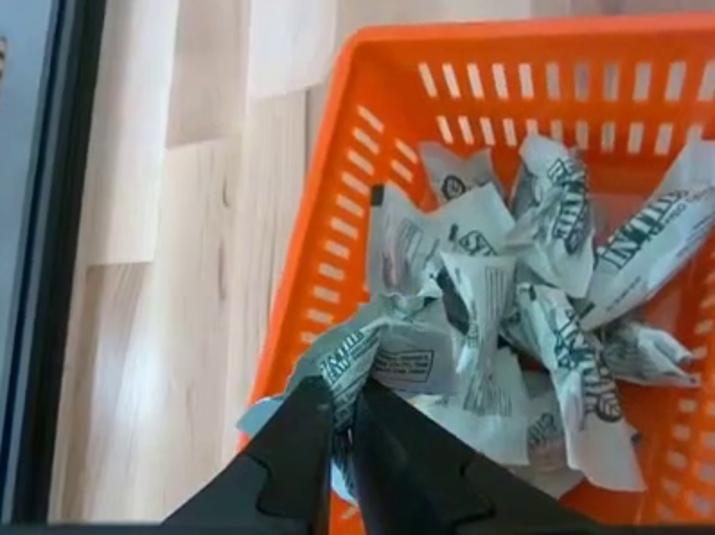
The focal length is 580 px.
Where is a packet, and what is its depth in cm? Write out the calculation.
Position in the image: (653, 245)
Edge pixels: (640, 208), (694, 253)
Size in pixels = √((694 − 640)² + (253 − 208)²) = 70 px
Physical size ≈ 1.7 cm
Distance from the camera = focal length × physical size / size in pixels = 580 × 1.7 / 70 = 14.1 cm
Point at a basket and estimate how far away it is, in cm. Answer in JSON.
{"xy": [626, 87], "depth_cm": 14.7}
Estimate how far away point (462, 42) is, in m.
0.15
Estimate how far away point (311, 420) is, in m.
0.09
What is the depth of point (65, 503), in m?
0.27
